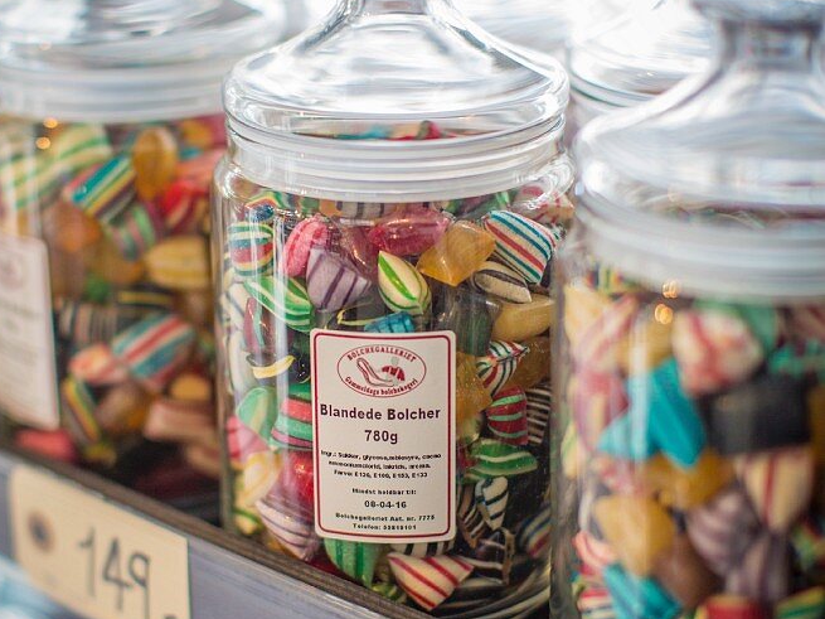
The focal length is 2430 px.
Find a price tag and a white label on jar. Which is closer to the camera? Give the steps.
Price tag: pixel (102, 560), depth ≈ 85.3 cm
White label on jar: pixel (384, 438), depth ≈ 74.4 cm
Depths: 74.4 < 85.3
Answer: white label on jar
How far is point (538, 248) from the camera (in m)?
0.768
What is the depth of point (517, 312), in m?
0.763
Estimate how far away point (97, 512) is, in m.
0.851
